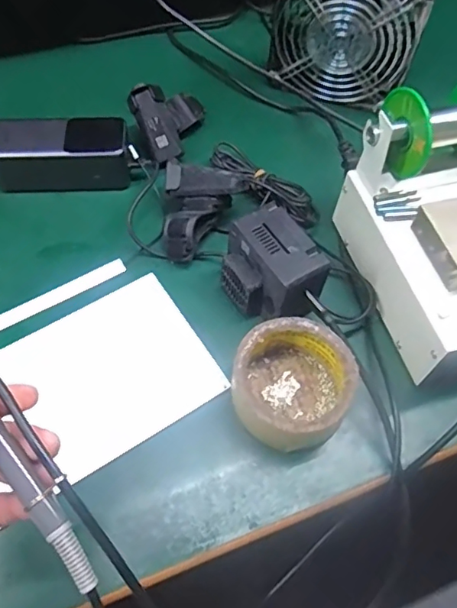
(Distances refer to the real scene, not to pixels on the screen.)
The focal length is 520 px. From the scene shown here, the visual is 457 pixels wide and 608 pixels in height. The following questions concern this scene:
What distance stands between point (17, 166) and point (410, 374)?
398mm

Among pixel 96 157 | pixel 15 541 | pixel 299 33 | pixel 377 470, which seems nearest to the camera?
pixel 15 541

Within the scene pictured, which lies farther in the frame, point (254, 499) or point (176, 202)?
point (176, 202)

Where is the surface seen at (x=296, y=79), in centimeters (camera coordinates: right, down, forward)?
(7.7, -25.4, 58.1)

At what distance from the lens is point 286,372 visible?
41.9 cm

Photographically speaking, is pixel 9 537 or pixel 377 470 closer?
pixel 9 537

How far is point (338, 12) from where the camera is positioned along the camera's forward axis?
51.9cm

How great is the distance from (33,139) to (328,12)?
320mm

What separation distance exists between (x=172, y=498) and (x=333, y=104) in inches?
17.28

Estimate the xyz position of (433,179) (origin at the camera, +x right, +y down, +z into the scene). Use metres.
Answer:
(0.176, -0.108, 0.449)

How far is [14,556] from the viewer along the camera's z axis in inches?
13.71

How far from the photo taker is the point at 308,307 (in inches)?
16.37

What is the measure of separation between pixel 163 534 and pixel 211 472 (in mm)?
53

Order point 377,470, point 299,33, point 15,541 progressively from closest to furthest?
point 15,541, point 377,470, point 299,33

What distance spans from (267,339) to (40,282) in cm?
20.9

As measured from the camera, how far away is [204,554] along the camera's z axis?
0.36m

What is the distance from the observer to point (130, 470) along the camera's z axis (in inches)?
15.03

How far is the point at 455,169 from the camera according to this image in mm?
455

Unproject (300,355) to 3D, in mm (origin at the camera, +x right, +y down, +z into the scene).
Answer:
(59, 42, 429)

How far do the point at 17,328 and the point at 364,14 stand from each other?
450 mm

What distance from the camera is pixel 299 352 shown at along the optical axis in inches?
16.94

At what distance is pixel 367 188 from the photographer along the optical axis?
17.21 inches

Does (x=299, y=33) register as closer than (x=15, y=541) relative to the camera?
No
